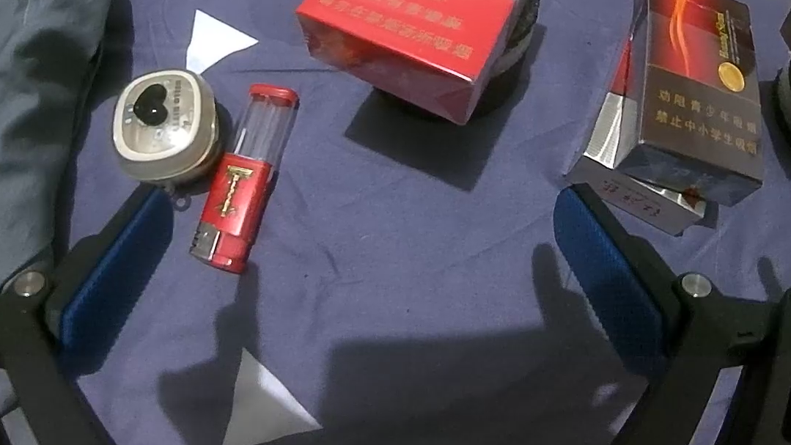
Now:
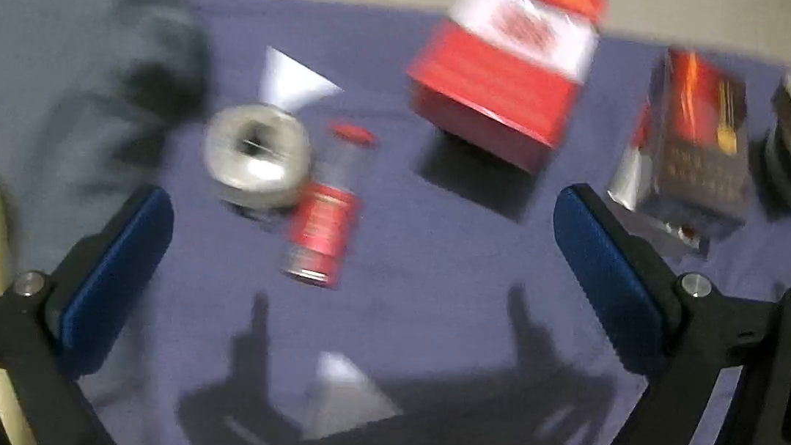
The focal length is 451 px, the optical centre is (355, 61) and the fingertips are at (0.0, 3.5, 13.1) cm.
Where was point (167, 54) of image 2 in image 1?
[66, 20]
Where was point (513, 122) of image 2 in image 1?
[430, 58]
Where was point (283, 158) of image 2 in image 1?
[184, 124]
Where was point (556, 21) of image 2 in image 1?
out of view
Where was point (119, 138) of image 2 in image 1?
[21, 114]
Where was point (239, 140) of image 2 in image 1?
[141, 108]
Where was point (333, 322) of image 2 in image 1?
[247, 316]
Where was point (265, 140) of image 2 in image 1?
[167, 106]
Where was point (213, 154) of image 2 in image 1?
[119, 126]
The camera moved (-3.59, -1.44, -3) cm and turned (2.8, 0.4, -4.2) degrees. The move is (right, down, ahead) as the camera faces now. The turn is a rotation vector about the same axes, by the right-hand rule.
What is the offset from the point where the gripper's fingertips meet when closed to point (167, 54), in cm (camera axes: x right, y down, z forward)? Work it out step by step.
Same point in image 1: (66, 20)
Lens distortion: too large to triangulate
Depth ≈ 20.1 cm
Right of the camera ≈ -8.9 cm
Down from the camera ≈ -0.3 cm
Offset = (right, down, depth) - fingertips = (-8.9, -0.3, 20.1) - (0.0, 3.5, 13.1) = (-8.9, -3.8, 7.0) cm
Between the fingers? no
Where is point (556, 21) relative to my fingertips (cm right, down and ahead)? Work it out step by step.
Same point in image 1: out of view, so can't triangulate
Depth ≈ 16.1 cm
Right of the camera ≈ 7.8 cm
Down from the camera ≈ -1.5 cm
Offset = (right, down, depth) - fingertips = (7.8, -1.5, 16.1) - (0.0, 3.5, 13.1) = (7.8, -5.0, 3.0) cm
Between the fingers? no
